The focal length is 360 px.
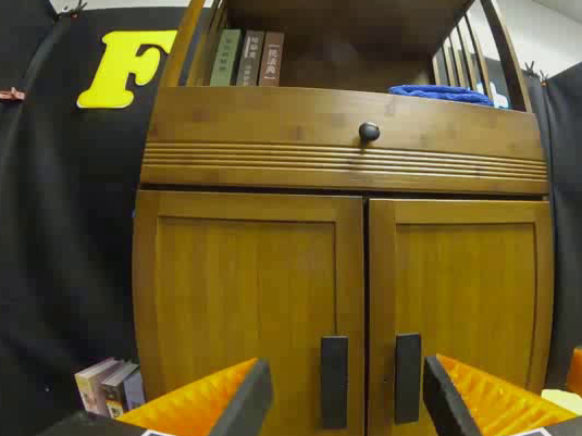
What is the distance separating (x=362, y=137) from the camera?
404mm

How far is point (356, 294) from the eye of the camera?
0.392 metres

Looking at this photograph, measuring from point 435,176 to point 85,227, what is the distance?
2.676 ft

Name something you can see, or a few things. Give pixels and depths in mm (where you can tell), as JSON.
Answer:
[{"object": "shoe cabinet", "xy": [344, 231], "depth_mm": 402}, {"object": "folded blue cloth", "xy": [443, 94]}, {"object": "small round knob", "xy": [368, 132], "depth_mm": 398}]

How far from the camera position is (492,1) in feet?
1.648

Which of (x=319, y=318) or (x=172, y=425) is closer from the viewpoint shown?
(x=172, y=425)

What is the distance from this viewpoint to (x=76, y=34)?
0.859m

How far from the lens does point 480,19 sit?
1139mm

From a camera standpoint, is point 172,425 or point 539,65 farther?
point 539,65

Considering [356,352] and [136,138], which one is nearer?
[356,352]

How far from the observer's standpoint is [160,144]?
416 millimetres

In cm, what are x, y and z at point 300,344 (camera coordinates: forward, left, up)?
(38.8, -0.7, -16.9)

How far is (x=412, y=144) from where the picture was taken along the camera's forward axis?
0.416 meters

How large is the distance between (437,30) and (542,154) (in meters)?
0.550

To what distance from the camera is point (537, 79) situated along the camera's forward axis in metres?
1.115

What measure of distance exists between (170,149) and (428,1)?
702 millimetres

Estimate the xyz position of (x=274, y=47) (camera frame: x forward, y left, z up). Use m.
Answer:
(0.681, 0.049, 0.422)

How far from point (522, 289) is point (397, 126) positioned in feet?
1.021
